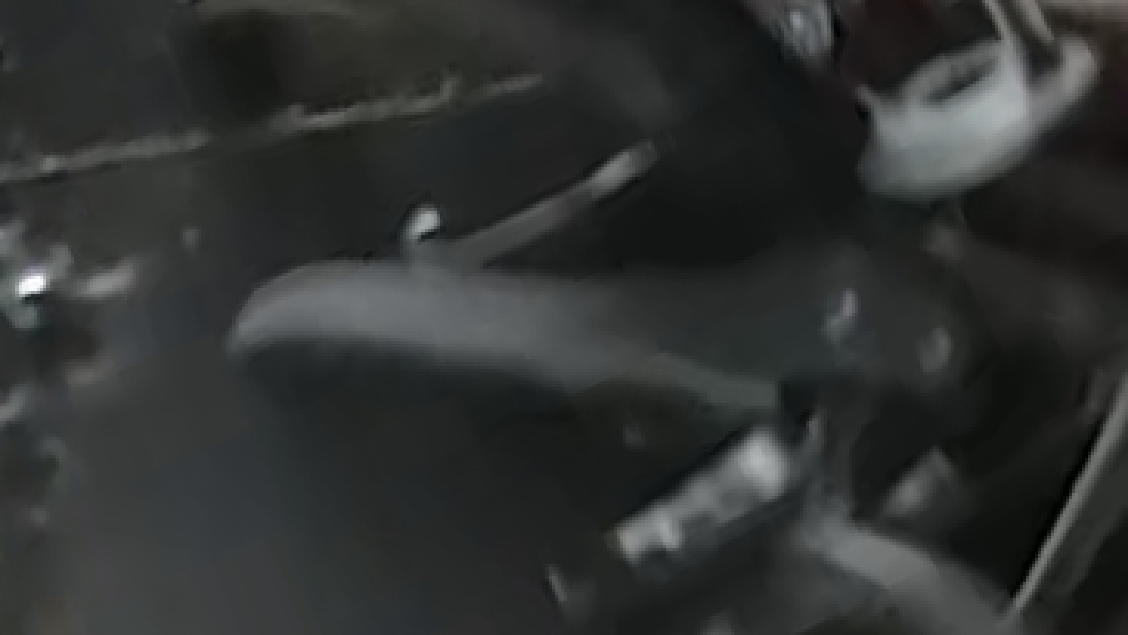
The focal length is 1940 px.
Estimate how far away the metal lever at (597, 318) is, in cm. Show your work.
Edge pixels: (231, 350), (957, 322)
True size ≈ 11.9 cm
Apparent size = √((957 - 231)² + (350 - 322)²) = 727 px
Depth = focal length · true size / apparent size = 1940 · 11.9 / 727 = 31.8 cm
